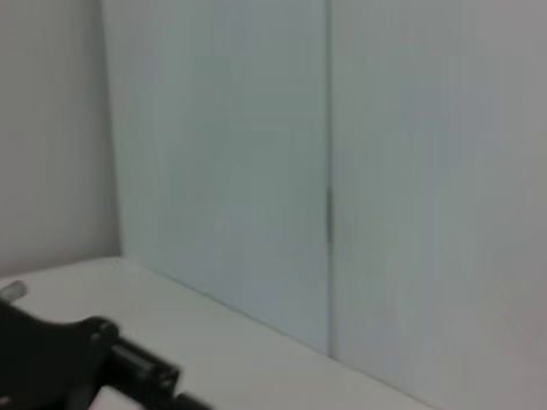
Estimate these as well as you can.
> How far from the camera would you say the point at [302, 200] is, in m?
0.71 m
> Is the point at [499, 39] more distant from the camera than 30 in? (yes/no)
No
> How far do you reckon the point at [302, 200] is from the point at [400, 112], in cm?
16 cm
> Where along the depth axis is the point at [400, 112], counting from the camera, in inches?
23 in
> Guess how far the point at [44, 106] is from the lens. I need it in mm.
889 mm
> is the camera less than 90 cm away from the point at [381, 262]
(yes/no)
Yes
